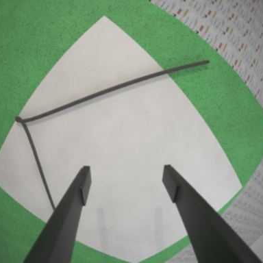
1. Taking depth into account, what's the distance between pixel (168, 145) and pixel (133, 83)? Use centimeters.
8.8 cm
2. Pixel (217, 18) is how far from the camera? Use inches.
31.9 in
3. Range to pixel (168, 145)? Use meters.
0.188 m
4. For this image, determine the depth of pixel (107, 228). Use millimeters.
218 mm
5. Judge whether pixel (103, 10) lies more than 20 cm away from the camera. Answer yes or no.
No
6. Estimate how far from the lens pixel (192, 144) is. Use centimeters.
19.2 cm
